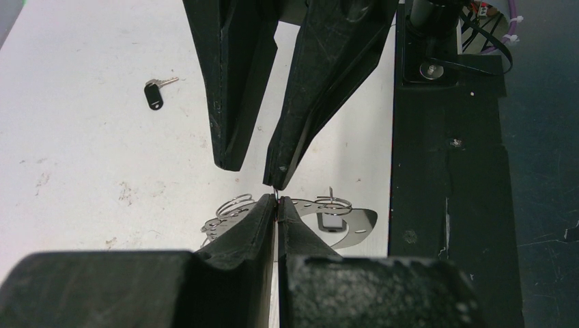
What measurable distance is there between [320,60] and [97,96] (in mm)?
502

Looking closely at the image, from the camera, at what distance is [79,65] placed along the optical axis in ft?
1.648

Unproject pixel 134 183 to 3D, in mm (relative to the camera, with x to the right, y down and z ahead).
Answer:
(-214, 22, 410)

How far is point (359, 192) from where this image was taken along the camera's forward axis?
362 mm

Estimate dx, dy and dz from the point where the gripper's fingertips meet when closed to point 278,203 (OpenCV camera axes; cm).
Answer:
(0.1, 0.0, -1.1)

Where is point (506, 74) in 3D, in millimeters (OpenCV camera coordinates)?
(287, -122, 382)

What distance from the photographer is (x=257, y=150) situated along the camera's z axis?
1.313 feet

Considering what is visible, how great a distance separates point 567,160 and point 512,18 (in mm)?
210

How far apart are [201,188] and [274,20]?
302 mm

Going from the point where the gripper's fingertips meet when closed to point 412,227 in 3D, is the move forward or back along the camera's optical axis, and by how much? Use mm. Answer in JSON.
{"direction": "forward", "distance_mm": 189}

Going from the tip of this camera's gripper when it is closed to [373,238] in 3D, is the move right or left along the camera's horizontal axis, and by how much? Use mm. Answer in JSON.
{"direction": "right", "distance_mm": 105}

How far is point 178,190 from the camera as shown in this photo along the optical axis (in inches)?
15.65

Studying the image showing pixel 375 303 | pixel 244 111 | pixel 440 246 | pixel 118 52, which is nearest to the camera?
pixel 375 303

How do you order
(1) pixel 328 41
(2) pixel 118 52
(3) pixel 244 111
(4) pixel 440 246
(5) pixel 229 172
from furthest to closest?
(2) pixel 118 52 > (5) pixel 229 172 > (4) pixel 440 246 > (3) pixel 244 111 > (1) pixel 328 41

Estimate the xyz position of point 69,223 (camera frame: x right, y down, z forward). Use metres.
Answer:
(-0.302, 0.078, 0.405)

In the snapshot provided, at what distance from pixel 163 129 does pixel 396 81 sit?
338 mm

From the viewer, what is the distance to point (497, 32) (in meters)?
0.409

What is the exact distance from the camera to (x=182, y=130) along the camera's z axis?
42.8cm

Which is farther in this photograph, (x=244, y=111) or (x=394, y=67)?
(x=394, y=67)

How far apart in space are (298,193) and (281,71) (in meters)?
0.187

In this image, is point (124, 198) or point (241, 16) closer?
point (241, 16)

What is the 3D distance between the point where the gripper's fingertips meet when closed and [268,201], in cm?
1.6

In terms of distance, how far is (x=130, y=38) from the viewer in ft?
1.656

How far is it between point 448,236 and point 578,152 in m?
0.185

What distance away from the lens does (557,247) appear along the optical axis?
0.311 m

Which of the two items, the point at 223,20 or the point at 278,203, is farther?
the point at 278,203

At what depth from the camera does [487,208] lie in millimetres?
332
